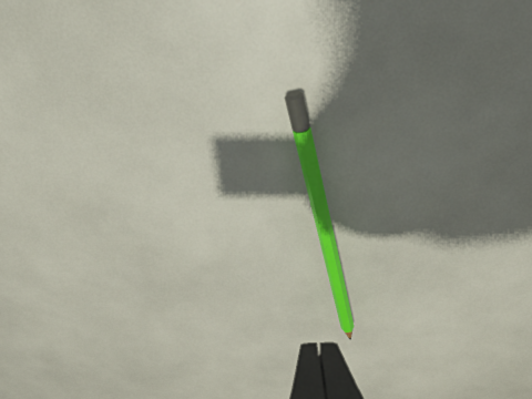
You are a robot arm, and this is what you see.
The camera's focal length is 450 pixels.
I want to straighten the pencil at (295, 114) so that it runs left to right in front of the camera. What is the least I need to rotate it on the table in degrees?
approx. 76 degrees
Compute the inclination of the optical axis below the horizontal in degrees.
approx. 53 degrees
